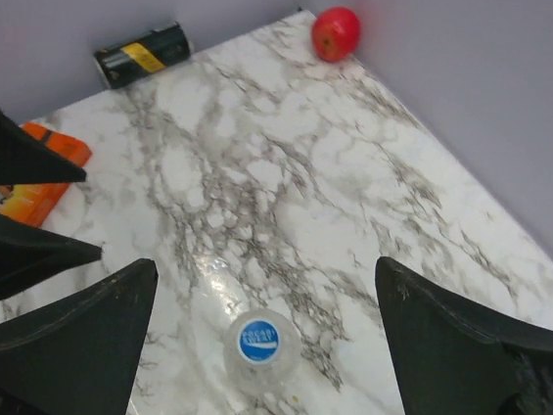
[request] closer to camera: point x=114, y=408 or point x=266, y=216?
[reply] point x=114, y=408
[request] closer to camera: point x=147, y=375 or point x=137, y=352?
[reply] point x=137, y=352
[request] closer to camera: point x=485, y=299 or point x=198, y=412?
[reply] point x=198, y=412
[request] Kindly provide the distance between point x=240, y=305 and point x=485, y=299. (in mm)
[reply] 304 millimetres
[request] Range to point x=240, y=305 (mm)?
[reply] 460 millimetres
